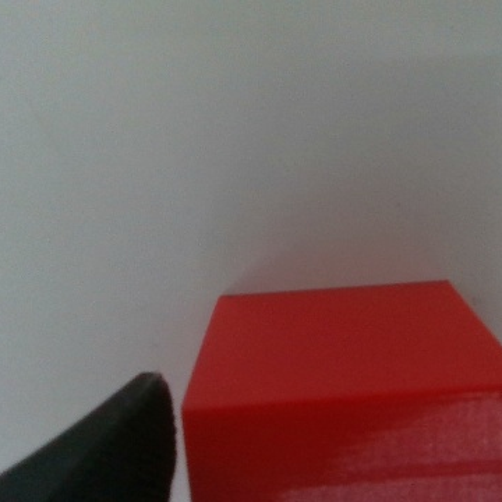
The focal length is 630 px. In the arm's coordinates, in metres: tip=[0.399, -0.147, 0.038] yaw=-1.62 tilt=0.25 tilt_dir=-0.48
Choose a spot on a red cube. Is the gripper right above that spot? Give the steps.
Red cube: pixel (350, 377)
Where the gripper would land: (358, 423)
Error right in the image ≈ -0.004 m
Error up in the image ≈ 0.016 m
Image right, in the arm's axes = (cos(yaw), sin(yaw)) = (cos(-1.62), sin(-1.62)) = (-0.049, -0.999)
Image up, in the arm's axes = (-sin(yaw), cos(yaw)) = (0.999, -0.049)
Move = error right × image right + error up × image up = -0.004 × (-0.049, -0.999) + 0.016 × (0.999, -0.049) = (0.016, 0.003) m
New position = tip + move = (0.399, -0.147) + (0.016, 0.003) = (0.415, -0.144) m
Length of the move = √(0.016² + 0.003²) = 0.016 m
Lined up (within 0.02 m)? 0.016 < 0.02, so yes
